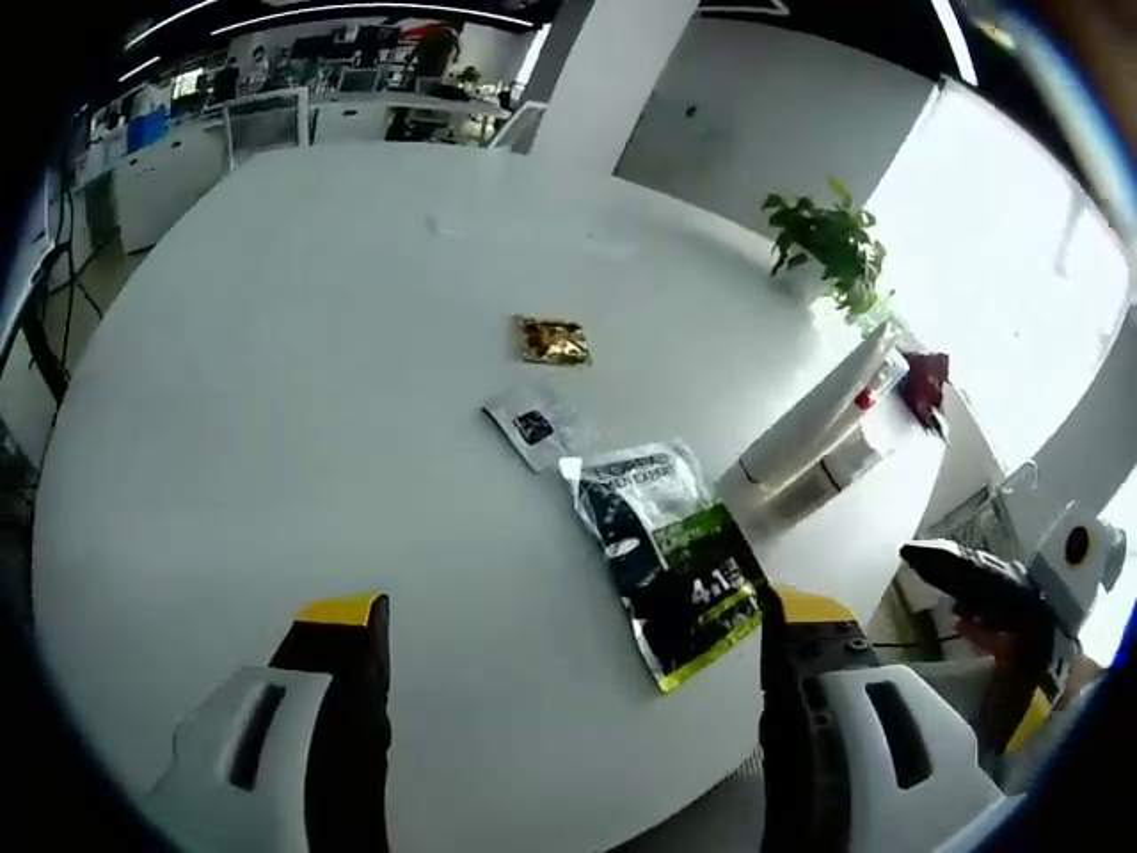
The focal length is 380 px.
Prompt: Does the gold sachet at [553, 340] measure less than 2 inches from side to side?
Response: Nope

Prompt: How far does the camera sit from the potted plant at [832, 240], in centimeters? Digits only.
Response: 66.7

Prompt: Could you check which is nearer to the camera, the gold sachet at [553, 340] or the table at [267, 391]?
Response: table

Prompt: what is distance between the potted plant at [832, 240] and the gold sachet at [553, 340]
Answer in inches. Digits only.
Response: 31.8

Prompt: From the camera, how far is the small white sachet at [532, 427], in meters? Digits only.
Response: 0.262

